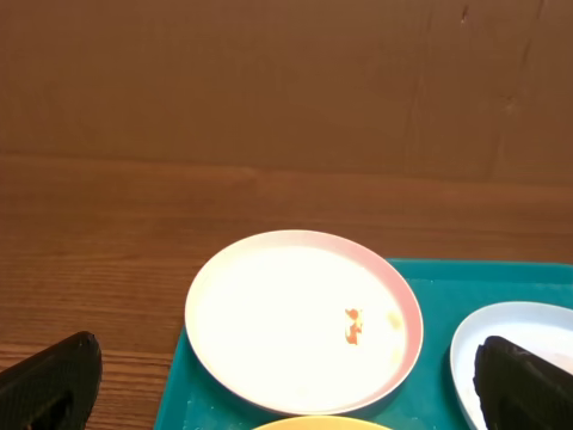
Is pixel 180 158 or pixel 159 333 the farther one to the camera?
pixel 180 158

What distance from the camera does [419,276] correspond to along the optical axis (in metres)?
0.391

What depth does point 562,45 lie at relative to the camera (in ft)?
1.737

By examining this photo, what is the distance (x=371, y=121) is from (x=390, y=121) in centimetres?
2.9

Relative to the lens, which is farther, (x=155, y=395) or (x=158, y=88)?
(x=158, y=88)

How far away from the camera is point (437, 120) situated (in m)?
0.582

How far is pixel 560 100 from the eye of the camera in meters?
0.564

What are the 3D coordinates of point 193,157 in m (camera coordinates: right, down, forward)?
(-0.147, -0.092, 0.617)

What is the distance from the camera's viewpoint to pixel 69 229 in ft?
1.441

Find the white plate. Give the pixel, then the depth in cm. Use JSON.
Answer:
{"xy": [288, 317], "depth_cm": 32.5}

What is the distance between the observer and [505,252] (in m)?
0.440

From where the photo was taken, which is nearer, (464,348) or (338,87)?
(464,348)

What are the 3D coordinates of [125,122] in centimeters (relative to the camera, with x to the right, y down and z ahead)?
(-24.5, -14.1, 59.3)

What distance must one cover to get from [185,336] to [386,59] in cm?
45.5

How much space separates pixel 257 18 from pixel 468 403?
500 millimetres

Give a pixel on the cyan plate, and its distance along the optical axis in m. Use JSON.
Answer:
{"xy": [558, 341], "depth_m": 0.320}

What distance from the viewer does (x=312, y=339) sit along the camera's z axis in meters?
0.307

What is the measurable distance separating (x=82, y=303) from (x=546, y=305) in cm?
40.4

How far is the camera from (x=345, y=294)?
346 mm
